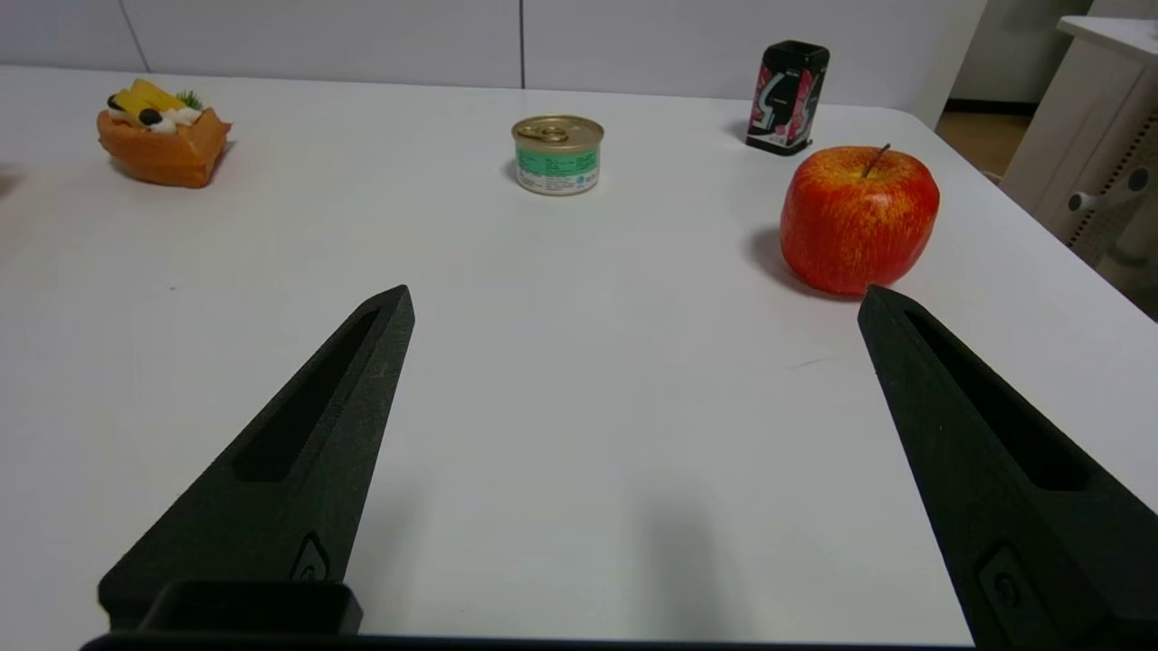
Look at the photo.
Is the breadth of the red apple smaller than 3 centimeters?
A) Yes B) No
B) No
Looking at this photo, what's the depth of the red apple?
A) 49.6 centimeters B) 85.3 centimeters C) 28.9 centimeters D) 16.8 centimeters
C) 28.9 centimeters
